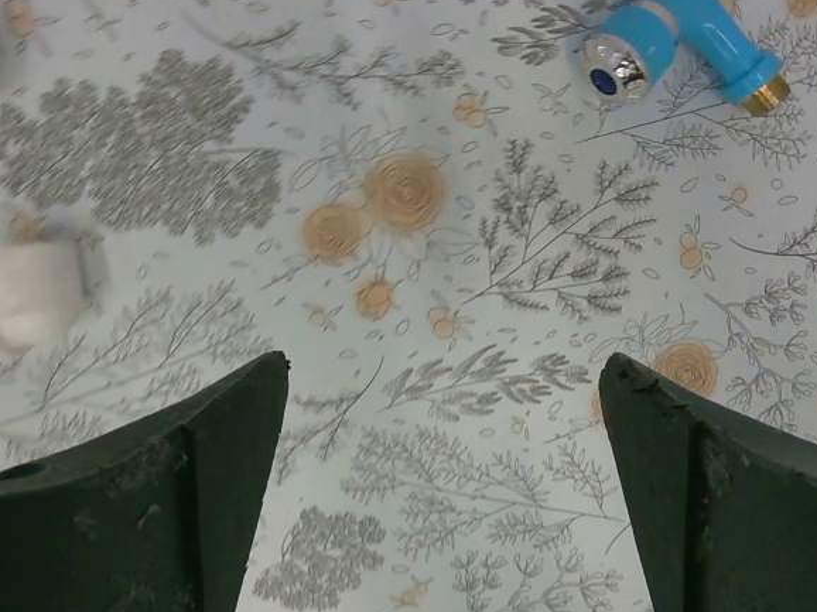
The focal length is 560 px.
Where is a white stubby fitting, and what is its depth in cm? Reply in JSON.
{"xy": [43, 286], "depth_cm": 23.5}
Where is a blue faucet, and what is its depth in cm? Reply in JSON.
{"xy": [629, 53], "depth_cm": 24.3}
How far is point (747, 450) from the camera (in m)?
0.083
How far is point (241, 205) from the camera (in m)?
0.269
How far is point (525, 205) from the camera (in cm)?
28.4
